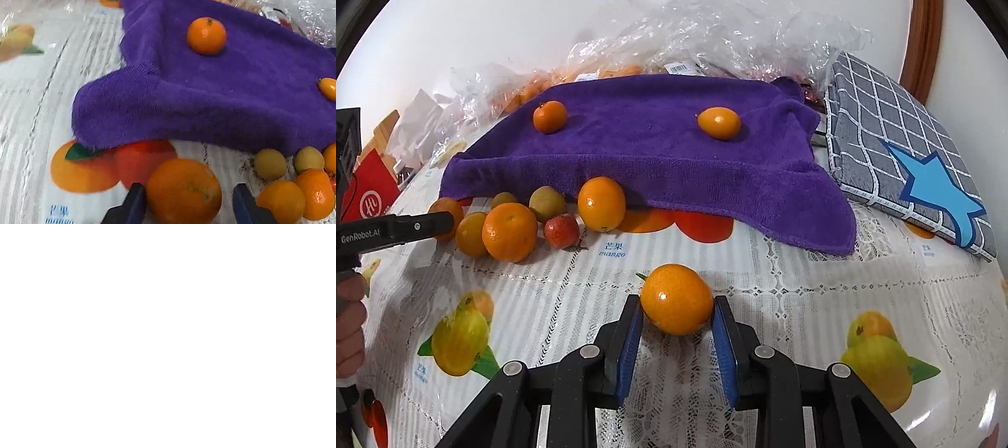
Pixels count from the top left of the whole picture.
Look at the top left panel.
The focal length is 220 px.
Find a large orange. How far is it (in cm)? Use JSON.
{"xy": [184, 195], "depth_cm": 10.3}
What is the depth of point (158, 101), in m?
0.13
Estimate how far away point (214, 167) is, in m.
0.15
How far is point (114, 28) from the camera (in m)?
0.22
